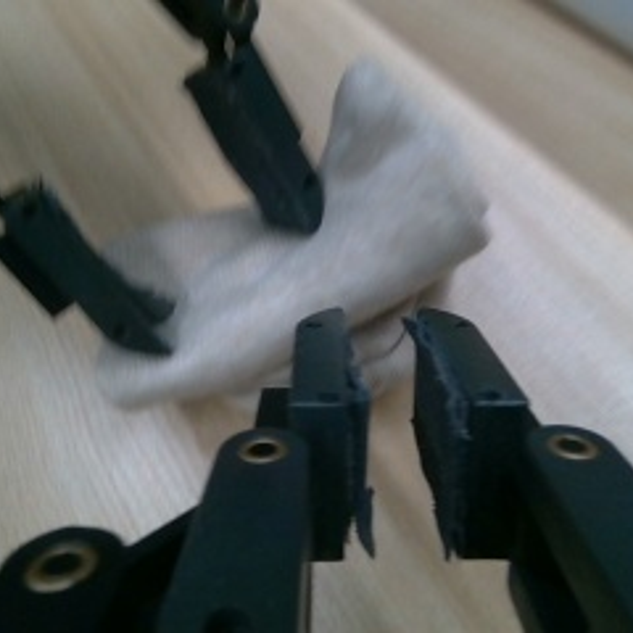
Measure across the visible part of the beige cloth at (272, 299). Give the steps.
Actual size ≈ 8.3 cm
Edges: (129, 406), (460, 161)
Size in the image = sqrt((460 - 129)^2 + (406 - 161)^2) = 412 px
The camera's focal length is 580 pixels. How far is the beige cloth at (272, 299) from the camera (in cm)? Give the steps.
Distance = focal length * actual size / size in the image = 580 * 8.3 / 412 = 11.7 cm
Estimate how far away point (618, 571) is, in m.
0.048
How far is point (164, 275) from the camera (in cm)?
12.9
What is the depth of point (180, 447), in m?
0.139
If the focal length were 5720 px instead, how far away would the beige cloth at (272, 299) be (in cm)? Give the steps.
Distance = focal length * actual size / size in the image = 5720 * 8.3 / 412 = 115.2 cm
